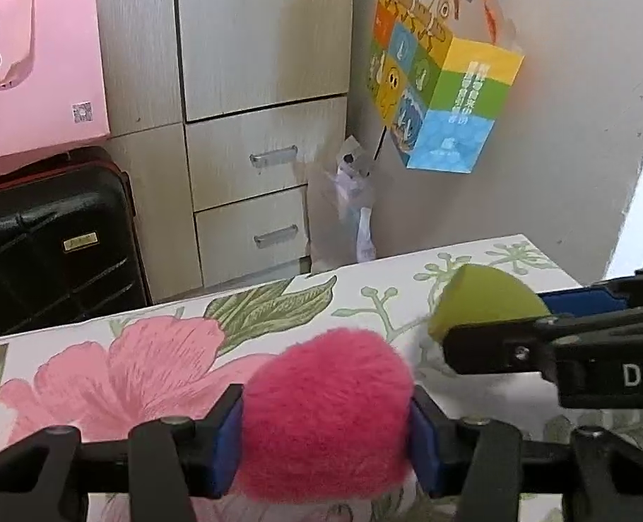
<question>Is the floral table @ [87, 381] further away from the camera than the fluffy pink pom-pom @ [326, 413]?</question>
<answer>Yes.</answer>
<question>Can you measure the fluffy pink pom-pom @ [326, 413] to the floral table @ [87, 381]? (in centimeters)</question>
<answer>10.5 cm.</answer>
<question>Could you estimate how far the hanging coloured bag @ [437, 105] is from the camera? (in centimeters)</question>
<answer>51.4 cm.</answer>
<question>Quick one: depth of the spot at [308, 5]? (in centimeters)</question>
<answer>72.4 cm.</answer>
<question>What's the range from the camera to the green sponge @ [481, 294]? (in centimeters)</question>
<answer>19.7 cm.</answer>
